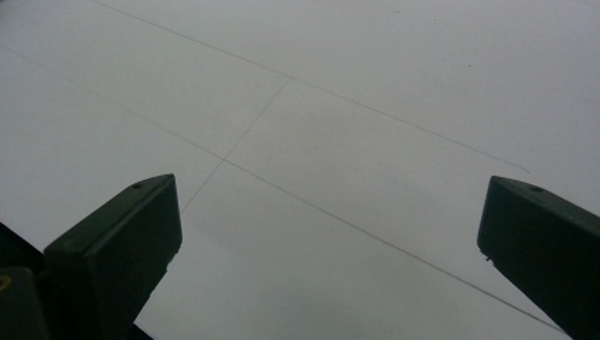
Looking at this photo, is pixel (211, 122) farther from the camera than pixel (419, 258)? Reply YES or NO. YES
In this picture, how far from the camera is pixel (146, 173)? 21.6 centimeters
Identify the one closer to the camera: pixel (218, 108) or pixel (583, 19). pixel (218, 108)
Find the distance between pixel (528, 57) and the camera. 26.3 centimeters
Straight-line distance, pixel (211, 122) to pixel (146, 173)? 6.0 centimeters
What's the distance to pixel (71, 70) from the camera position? 27.1 centimeters
